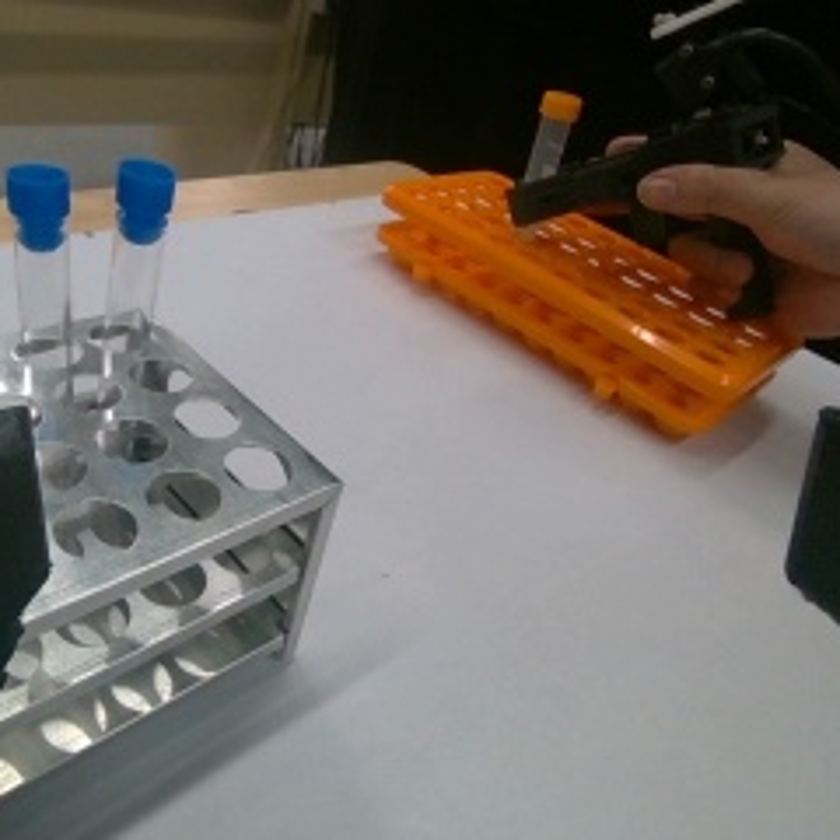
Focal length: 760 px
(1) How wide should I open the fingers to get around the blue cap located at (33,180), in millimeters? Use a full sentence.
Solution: The real width of the blue cap located at (33,180) is roughly 15 mm.
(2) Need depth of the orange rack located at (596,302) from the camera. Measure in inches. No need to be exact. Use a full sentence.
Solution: The estimated depth of the orange rack located at (596,302) from the camera is 16 in.
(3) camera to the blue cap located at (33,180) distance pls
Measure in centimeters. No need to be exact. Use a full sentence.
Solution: Seen from the camera, the blue cap located at (33,180) lies at a depth of 19 cm.
